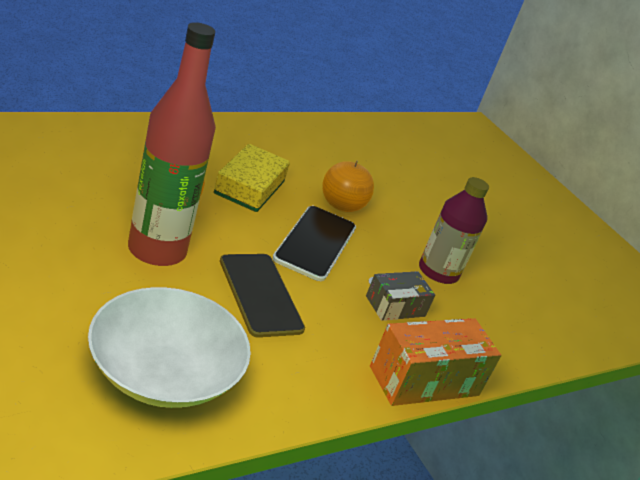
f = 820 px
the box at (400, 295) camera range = 1.043 m
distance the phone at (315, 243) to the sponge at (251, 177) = 0.136 m
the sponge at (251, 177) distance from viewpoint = 1.176 m
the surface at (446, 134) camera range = 1.560 m
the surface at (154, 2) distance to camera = 3.742 m
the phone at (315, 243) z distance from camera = 1.140 m
